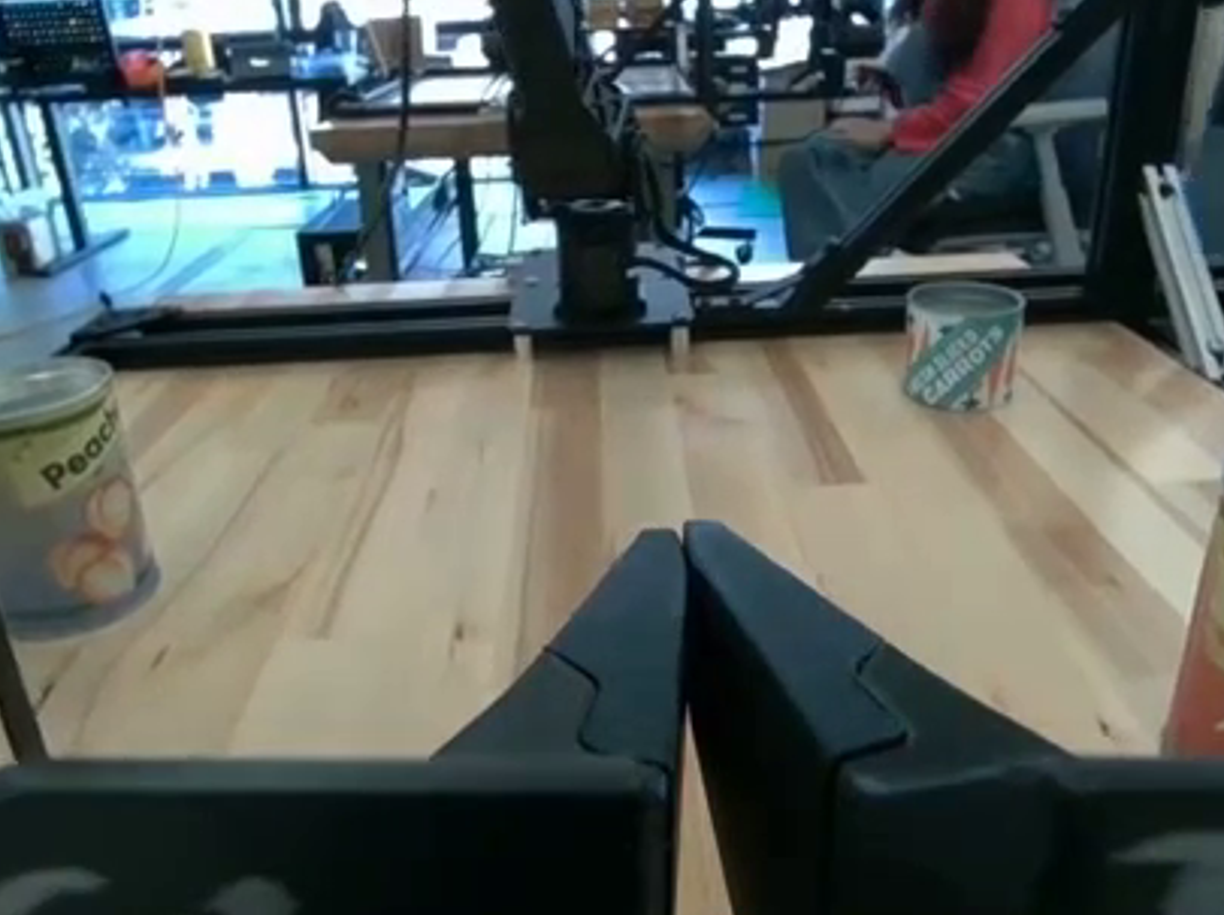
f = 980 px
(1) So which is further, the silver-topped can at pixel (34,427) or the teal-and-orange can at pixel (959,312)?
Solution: the teal-and-orange can
